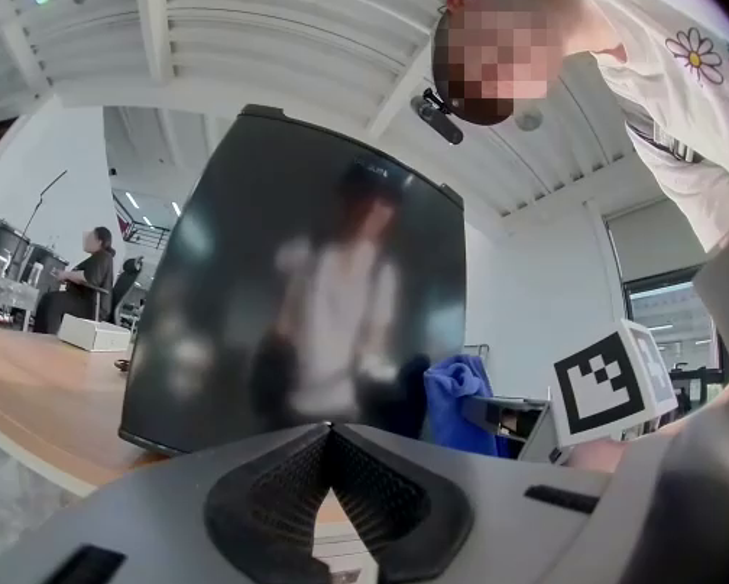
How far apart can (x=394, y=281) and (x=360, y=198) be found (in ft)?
0.385

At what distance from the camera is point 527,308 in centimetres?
212.1

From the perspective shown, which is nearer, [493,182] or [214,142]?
[493,182]

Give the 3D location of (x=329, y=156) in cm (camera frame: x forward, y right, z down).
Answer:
(27.9, -4.3, -18.8)

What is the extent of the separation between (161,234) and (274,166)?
6905mm

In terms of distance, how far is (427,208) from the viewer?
342 mm

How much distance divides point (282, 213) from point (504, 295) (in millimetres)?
2782

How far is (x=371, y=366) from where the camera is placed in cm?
24.2

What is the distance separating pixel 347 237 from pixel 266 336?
14.8 cm

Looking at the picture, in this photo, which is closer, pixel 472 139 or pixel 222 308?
pixel 222 308

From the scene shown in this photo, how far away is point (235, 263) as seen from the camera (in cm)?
19.8

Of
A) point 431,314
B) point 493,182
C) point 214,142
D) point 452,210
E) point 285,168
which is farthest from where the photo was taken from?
point 214,142

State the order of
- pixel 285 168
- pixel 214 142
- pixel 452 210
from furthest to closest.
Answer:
pixel 214 142 > pixel 452 210 > pixel 285 168

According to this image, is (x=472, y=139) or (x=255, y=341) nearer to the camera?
(x=255, y=341)

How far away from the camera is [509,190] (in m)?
2.194

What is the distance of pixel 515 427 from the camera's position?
15.3 cm

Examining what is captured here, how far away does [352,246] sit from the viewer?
0.863 ft

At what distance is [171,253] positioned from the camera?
17.1cm

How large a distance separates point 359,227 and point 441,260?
0.460 ft

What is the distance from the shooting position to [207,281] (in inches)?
7.18

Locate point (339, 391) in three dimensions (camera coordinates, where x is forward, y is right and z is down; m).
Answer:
(0.219, -0.025, 0.107)

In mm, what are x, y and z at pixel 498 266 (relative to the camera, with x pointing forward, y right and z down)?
(2580, 1656, -336)

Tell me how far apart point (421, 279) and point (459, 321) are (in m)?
0.093
